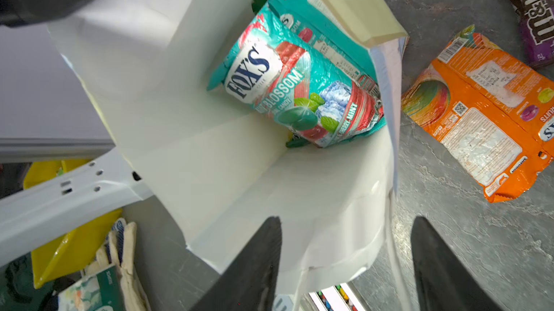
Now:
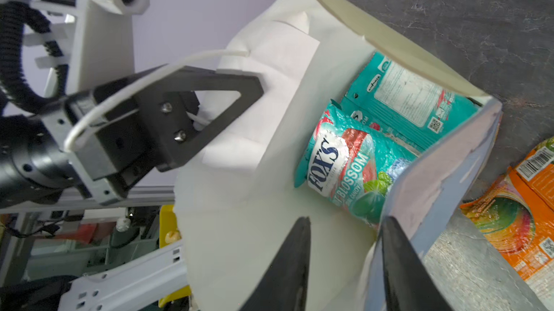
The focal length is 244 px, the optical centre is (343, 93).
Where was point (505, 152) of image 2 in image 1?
[428, 50]
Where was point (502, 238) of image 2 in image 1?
[425, 113]
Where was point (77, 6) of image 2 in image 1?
out of view
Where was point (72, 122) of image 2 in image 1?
out of view
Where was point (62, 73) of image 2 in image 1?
out of view
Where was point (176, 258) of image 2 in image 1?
[67, 190]
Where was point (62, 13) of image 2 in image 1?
out of view
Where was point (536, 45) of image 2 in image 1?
out of view
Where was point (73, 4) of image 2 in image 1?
out of view
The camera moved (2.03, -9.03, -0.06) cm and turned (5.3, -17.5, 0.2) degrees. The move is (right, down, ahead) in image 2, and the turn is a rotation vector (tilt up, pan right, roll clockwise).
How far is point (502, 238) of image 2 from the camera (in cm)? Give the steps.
Match in image 1: (425, 113)
Lens distortion: small, but non-square pixels can throw off triangulation
Depth by eye ≈ 24.6 cm
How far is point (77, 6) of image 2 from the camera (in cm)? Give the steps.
Match in image 1: out of view, so can't triangulate
Depth by eye ≈ 14.5 cm
